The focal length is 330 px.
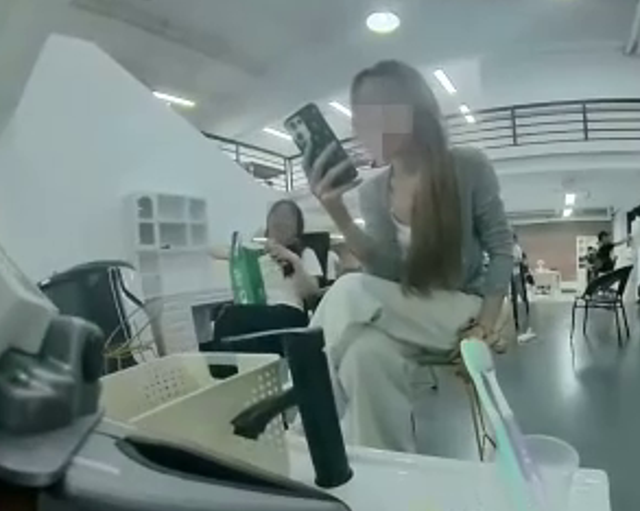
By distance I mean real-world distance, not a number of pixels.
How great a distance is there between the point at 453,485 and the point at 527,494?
111 millimetres

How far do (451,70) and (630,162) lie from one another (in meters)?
3.640

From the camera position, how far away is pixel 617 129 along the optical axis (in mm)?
3982

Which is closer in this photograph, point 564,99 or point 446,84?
point 564,99

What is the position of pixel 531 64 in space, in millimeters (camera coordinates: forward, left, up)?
(4855, -3200, 3587)

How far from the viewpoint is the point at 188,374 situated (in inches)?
19.57

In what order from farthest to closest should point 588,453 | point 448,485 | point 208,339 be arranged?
point 208,339, point 588,453, point 448,485

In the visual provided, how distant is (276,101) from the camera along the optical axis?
688.2cm

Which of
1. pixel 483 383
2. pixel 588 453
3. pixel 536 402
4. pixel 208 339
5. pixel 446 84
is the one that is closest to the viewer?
pixel 483 383

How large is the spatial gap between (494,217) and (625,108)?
5769 millimetres

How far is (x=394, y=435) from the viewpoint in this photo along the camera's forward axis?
2.402 ft

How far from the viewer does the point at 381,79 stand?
2.743ft

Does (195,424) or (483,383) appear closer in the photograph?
(483,383)

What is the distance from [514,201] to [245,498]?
6474 millimetres

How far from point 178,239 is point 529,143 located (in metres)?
5.432

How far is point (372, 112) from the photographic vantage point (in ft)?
2.772

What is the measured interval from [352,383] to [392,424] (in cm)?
15.0

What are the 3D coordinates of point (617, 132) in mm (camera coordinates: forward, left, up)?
(3992, -4414, 2427)

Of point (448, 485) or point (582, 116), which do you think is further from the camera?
point (582, 116)

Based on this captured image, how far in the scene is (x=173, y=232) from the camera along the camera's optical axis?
13.478 ft

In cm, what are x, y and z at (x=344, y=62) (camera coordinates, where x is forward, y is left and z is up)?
(618.6, -20.8, 354.0)

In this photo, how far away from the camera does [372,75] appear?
0.853 m

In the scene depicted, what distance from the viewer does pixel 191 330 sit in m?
3.666
